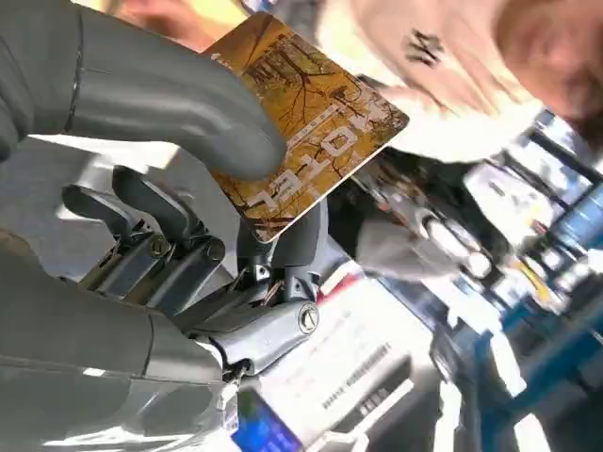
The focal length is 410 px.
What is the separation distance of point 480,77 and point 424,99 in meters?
0.097

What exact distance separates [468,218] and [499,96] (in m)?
1.545

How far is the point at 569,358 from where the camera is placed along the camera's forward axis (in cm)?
298.2

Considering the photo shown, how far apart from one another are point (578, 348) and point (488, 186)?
1.709m

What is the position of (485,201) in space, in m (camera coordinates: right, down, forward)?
(0.920, -0.125, 2.087)

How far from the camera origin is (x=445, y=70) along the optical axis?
0.747m

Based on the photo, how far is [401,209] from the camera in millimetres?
2146

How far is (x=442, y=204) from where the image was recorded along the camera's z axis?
7.324ft

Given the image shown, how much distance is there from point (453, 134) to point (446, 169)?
1.478 metres

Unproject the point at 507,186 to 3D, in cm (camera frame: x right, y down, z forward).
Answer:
(102.6, -19.5, 208.5)

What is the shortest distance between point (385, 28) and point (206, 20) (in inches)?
16.38

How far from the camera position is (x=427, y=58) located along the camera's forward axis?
0.760 m

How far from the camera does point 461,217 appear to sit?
2196 millimetres

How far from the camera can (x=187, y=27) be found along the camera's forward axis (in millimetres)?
469

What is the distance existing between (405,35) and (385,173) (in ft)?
5.231

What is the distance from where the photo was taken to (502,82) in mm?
708

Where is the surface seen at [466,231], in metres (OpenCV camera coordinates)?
(0.867, 0.028, 2.187)

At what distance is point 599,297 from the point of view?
2925 mm
